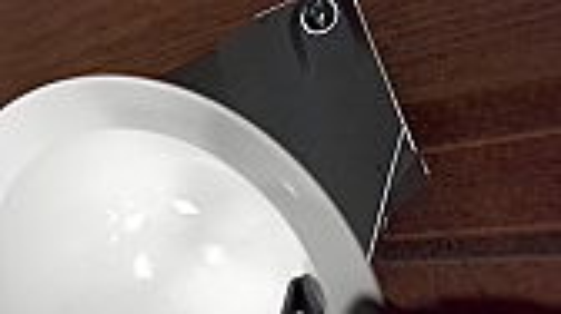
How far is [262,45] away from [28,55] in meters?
0.825

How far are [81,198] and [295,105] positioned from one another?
0.319 m

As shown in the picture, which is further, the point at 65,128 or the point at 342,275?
the point at 65,128

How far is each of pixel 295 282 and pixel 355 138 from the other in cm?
30.0

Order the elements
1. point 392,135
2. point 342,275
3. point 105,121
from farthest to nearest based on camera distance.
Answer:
1. point 392,135
2. point 105,121
3. point 342,275

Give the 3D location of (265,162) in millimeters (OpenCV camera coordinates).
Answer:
(-6, 2, 117)

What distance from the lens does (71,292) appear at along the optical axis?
0.468ft

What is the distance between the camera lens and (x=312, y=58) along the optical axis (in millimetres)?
430

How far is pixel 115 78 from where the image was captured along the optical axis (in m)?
0.119

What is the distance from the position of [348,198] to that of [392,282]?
337 millimetres

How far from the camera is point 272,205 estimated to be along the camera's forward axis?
0.131m

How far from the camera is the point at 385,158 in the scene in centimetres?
37.8

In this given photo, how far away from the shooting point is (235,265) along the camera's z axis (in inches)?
5.68

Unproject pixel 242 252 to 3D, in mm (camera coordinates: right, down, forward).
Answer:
(-18, 46, 145)

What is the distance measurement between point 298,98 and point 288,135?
0.055 m

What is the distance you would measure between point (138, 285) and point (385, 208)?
0.306 m

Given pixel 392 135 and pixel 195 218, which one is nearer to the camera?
pixel 195 218

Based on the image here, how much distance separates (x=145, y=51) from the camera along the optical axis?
0.761 metres

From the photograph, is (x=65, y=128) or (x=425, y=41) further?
(x=425, y=41)

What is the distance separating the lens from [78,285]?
0.144 m

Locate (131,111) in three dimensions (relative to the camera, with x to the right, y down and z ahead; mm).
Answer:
(-64, -20, 130)

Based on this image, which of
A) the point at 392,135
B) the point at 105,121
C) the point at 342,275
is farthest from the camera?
the point at 392,135

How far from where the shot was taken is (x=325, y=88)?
41.9cm
